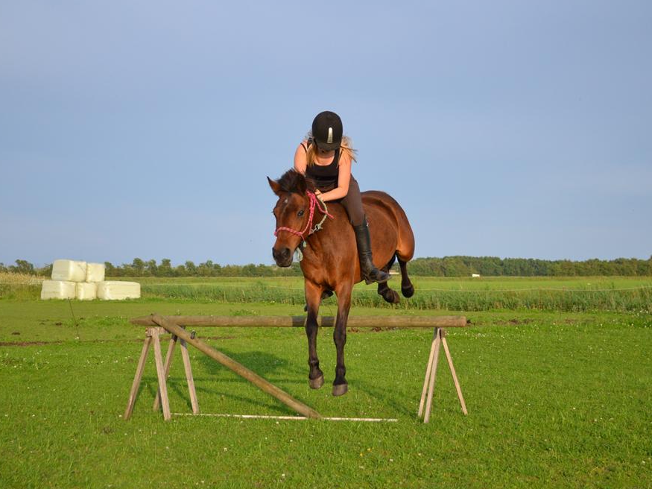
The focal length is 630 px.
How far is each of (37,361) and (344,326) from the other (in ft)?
32.5

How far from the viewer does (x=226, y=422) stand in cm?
820

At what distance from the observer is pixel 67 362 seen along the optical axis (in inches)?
546

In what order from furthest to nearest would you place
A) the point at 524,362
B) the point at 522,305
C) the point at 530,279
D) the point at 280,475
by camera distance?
the point at 530,279
the point at 522,305
the point at 524,362
the point at 280,475

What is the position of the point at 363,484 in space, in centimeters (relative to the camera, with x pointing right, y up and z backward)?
(34, -217, -574)

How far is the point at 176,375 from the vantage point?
13135 millimetres

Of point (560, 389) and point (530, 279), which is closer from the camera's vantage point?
point (560, 389)

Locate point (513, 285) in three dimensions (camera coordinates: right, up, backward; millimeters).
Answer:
(15016, -3321, -50721)

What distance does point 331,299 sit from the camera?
3871 centimetres

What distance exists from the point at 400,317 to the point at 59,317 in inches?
911

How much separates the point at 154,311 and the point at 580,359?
22124mm

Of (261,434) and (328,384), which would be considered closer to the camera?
(261,434)

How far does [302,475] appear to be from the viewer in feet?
19.5

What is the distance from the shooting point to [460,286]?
163ft

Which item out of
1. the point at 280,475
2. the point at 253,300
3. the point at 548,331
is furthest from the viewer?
the point at 253,300

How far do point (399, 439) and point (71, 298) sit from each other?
116 feet

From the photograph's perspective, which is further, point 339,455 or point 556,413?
point 556,413

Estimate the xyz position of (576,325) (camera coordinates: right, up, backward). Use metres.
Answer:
(8.47, -2.73, -21.40)

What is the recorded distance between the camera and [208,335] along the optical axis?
22.3 meters

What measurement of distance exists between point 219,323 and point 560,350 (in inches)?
417

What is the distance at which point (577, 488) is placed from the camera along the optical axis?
5.54m

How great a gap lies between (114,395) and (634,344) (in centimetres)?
1320

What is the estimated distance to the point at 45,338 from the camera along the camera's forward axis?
19520mm
